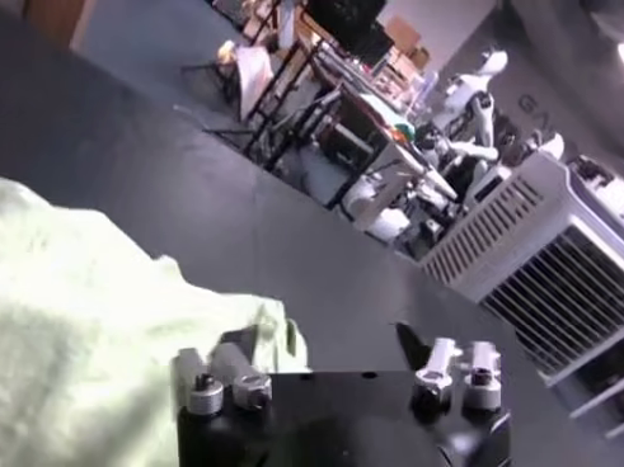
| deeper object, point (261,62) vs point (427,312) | point (261,62) |
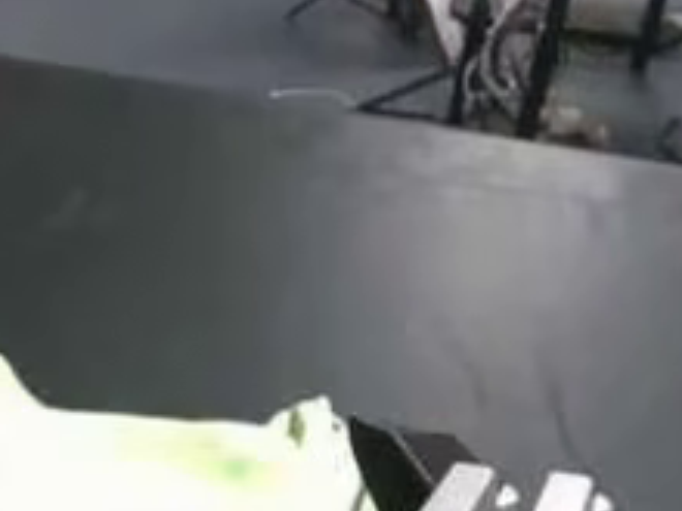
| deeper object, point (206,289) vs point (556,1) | point (556,1) |
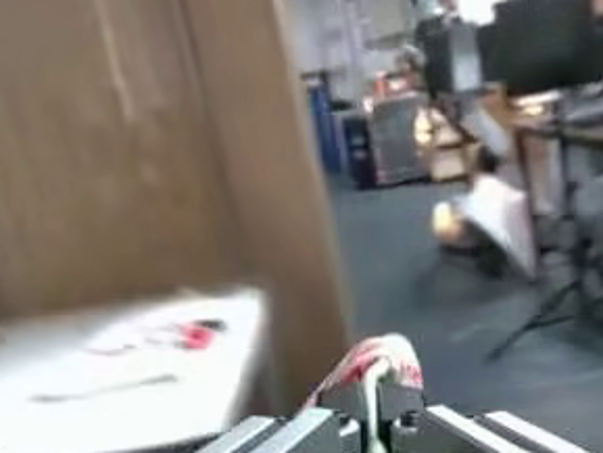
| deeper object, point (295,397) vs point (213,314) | point (295,397) |
